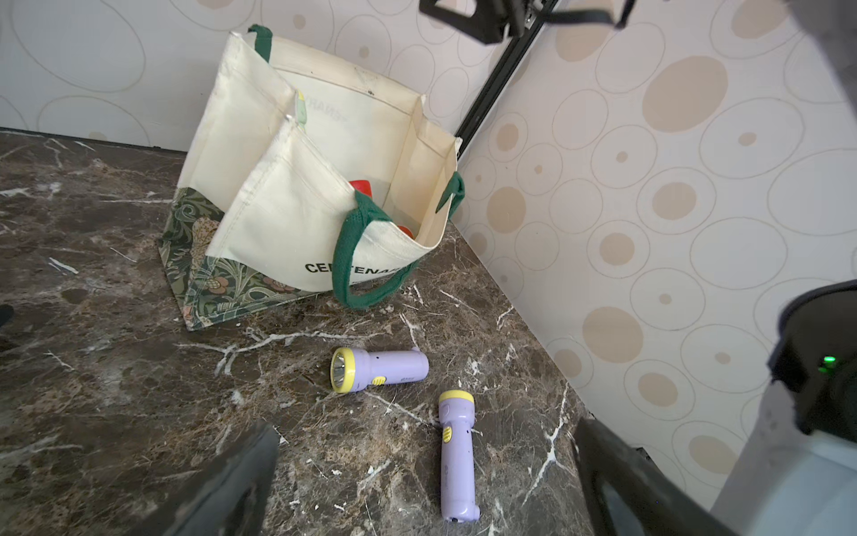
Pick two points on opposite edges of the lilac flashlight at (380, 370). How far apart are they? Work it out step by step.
Physical size ≈ 12.2 cm
Edge pixels: (330, 370), (428, 370)
Size in pixels = 428 - 330 = 98 px
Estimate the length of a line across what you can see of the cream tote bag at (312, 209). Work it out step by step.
Physical size ≈ 31.3 cm
Edge pixels: (280, 303), (362, 69)
Size in pixels = √((362 - 280)² + (303 - 69)²) = 248 px
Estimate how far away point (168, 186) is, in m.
0.397
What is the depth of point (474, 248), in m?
0.801
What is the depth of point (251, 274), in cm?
30.1
